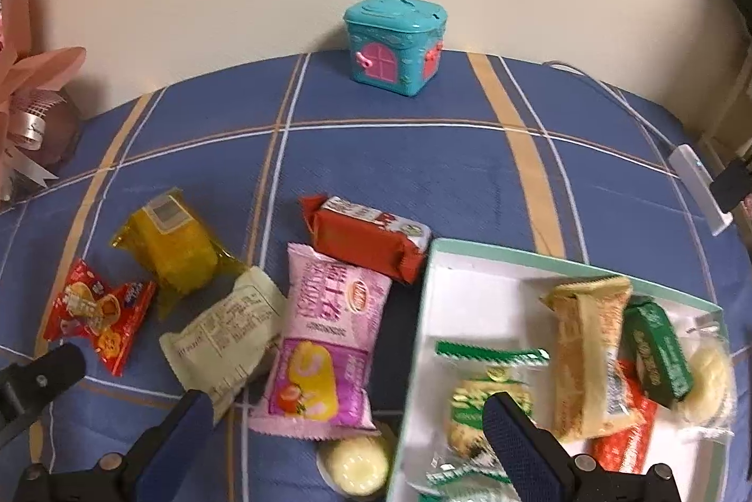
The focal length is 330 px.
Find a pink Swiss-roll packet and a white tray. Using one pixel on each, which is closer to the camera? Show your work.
Pink Swiss-roll packet: at (317, 398), depth ≈ 14.9 cm
White tray: at (481, 295), depth ≈ 18.9 cm
Compare the depths: 14.9 < 18.9
Closer to the camera: pink Swiss-roll packet
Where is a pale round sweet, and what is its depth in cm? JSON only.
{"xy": [355, 462], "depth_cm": 13.5}
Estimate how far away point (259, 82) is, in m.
0.294
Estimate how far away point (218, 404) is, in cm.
16.9
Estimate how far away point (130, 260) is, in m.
0.228
